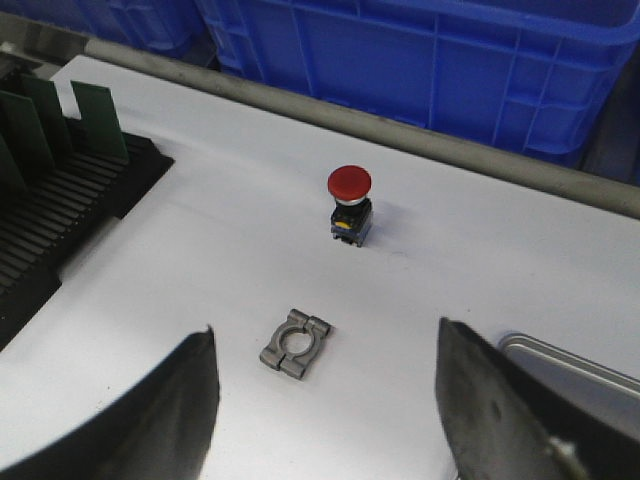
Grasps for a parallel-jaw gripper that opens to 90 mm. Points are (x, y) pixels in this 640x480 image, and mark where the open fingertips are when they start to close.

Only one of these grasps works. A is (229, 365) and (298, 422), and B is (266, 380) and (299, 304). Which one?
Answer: B

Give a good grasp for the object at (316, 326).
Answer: [[265, 329], [328, 361]]

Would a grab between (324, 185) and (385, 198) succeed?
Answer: Yes

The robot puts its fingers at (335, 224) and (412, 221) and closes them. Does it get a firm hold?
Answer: No

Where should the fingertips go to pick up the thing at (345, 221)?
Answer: [[319, 206], [383, 200]]

